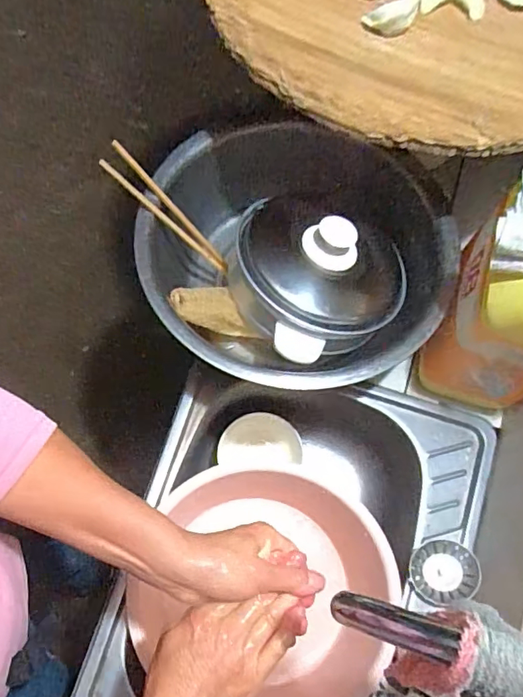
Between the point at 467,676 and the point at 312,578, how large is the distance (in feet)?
0.606

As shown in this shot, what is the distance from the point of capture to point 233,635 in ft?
1.230

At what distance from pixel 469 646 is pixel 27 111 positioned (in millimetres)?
658

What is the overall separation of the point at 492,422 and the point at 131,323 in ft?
1.685

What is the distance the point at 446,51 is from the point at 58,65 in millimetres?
421

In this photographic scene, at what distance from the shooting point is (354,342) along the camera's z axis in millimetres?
684

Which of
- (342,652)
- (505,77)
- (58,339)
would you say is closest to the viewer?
(342,652)

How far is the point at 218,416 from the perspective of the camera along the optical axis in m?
0.743

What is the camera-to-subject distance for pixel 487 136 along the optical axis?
606 millimetres

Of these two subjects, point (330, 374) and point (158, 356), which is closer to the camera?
point (330, 374)

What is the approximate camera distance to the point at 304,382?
23.68 inches

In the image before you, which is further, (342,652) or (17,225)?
(17,225)

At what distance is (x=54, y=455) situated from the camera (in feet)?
1.184

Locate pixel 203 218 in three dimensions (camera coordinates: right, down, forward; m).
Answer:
(-0.090, -0.170, 0.785)

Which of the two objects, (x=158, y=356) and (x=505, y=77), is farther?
(x=158, y=356)

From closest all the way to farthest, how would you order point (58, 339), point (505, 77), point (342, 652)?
point (342, 652)
point (505, 77)
point (58, 339)

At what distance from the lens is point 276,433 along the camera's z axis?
788 millimetres

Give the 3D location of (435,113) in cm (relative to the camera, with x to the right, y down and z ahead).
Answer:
(17.2, -22.7, 63.0)

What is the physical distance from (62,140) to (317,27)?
0.994 ft

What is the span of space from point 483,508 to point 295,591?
36.3 centimetres

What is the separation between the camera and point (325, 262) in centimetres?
68.0

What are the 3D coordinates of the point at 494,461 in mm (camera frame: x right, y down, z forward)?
(297, 157, 687)

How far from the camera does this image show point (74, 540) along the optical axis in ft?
1.177
